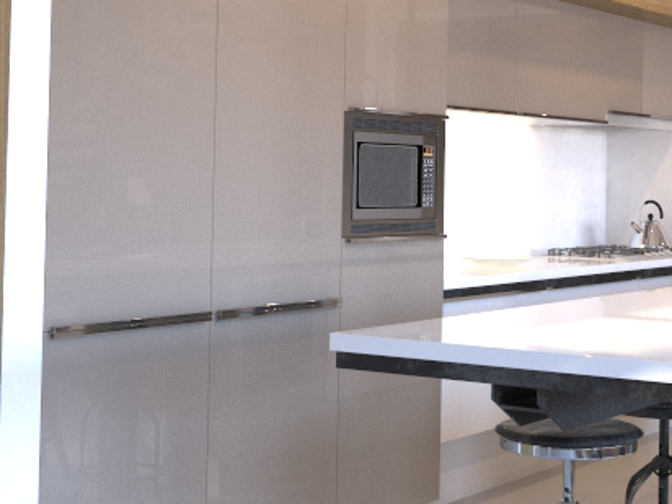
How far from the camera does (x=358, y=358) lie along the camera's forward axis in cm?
290

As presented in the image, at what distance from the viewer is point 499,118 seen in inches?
237

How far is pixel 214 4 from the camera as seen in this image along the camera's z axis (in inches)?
158

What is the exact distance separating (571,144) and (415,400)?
2.53 m

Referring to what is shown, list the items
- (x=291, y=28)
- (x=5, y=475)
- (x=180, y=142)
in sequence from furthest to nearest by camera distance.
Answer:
(x=291, y=28), (x=180, y=142), (x=5, y=475)

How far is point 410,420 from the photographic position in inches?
193

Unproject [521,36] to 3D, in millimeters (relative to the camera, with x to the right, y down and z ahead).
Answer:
(752, -875, 5804)

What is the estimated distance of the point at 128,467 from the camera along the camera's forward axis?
385 centimetres

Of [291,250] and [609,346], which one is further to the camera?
[291,250]

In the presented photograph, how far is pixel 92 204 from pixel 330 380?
1148mm

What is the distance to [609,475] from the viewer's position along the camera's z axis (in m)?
6.02

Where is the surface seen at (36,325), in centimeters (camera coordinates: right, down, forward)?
(-71, 17, 357)

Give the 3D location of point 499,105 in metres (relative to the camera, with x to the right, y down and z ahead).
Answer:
(0.65, -0.58, 5.69)

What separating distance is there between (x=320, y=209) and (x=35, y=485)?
1.28 meters

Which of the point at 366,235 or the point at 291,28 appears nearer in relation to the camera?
the point at 291,28

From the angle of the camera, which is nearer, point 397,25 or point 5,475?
point 5,475

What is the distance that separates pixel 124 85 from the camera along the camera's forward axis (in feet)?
12.3

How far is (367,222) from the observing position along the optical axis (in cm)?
466

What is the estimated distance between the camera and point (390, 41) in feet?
15.4

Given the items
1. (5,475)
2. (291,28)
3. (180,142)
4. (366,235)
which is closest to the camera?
(5,475)

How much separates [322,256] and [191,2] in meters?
0.94

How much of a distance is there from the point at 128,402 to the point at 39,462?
0.31 m

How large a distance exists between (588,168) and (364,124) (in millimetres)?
2832
